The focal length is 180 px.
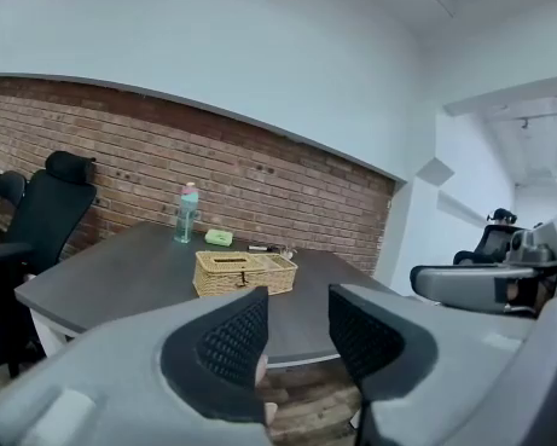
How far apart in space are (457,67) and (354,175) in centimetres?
146.9

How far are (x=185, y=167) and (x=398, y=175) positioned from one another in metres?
1.48

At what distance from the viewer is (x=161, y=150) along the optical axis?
2.986 ft

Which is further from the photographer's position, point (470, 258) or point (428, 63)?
point (428, 63)

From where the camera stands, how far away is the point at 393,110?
107.7 centimetres

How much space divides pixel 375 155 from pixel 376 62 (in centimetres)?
79.9

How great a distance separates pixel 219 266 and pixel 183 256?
0.987 feet

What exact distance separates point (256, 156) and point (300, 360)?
99.8cm

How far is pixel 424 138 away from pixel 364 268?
1204mm

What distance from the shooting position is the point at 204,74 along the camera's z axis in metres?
0.76

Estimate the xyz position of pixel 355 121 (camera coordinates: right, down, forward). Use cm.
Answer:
(50.3, -67.1, 101.7)

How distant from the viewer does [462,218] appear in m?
1.73

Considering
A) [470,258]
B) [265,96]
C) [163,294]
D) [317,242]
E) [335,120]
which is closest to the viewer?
[163,294]

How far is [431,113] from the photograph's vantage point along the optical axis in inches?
39.22

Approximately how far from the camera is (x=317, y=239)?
4.125ft

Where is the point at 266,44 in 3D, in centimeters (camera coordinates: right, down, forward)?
(-11.2, -103.9, 78.0)

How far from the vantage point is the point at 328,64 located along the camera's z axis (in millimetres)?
889

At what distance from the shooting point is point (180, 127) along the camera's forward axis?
90.7 cm

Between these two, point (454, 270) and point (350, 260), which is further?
point (350, 260)

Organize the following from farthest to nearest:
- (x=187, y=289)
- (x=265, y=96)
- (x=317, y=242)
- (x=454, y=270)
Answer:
(x=317, y=242) > (x=265, y=96) > (x=187, y=289) > (x=454, y=270)

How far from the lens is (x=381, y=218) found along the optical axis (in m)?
1.38

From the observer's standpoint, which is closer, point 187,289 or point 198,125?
point 187,289

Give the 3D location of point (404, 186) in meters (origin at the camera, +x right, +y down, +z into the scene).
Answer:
(1.035, -0.281, 1.267)
